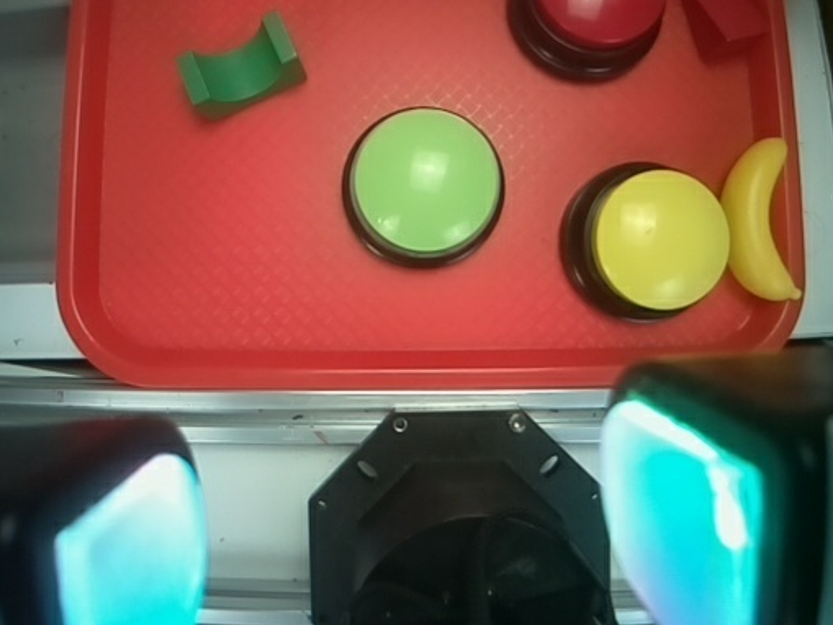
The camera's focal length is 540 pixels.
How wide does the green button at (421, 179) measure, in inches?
3.2 in
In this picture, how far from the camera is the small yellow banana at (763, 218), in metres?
0.282 m
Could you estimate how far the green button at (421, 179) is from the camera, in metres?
0.272 m
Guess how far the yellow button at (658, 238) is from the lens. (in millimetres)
269 mm
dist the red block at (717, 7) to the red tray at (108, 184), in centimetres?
36.2 cm
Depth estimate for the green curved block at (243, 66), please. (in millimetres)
302 mm
